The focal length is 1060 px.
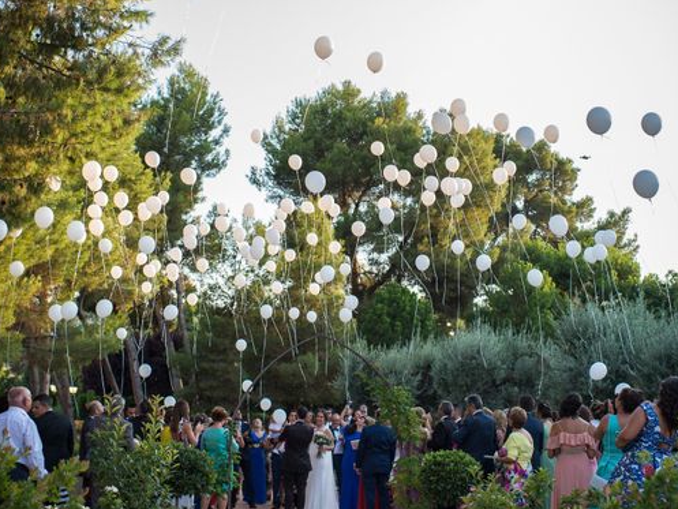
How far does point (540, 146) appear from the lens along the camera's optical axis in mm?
47803

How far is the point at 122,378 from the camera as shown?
4358cm

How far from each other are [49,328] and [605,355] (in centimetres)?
1295

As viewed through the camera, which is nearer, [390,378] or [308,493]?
[308,493]

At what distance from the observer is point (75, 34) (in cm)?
1398

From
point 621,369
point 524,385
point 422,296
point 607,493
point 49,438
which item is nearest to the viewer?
point 607,493

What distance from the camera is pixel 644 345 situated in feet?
77.0

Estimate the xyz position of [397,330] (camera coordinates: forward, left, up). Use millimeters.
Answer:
(37391, -2068, -2692)

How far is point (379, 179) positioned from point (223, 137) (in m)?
6.79

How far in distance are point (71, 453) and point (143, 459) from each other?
2.28 ft

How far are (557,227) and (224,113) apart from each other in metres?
26.2

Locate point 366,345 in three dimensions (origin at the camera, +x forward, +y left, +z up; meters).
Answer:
(35.72, -0.92, -3.08)

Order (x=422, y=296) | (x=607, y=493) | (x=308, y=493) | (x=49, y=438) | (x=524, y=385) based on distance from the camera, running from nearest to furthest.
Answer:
(x=607, y=493), (x=49, y=438), (x=308, y=493), (x=524, y=385), (x=422, y=296)

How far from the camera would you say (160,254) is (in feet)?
131

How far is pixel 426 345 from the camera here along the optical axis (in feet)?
106

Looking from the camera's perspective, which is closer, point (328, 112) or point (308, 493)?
point (308, 493)

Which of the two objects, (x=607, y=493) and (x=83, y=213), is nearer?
(x=607, y=493)

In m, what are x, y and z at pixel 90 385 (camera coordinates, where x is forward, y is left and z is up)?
(45.76, 10.66, -5.62)

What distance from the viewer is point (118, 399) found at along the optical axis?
1234 centimetres

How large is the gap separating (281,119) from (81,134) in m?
33.5

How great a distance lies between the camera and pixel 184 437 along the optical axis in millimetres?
16527

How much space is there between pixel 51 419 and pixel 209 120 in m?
35.0

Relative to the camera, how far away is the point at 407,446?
53.7 ft
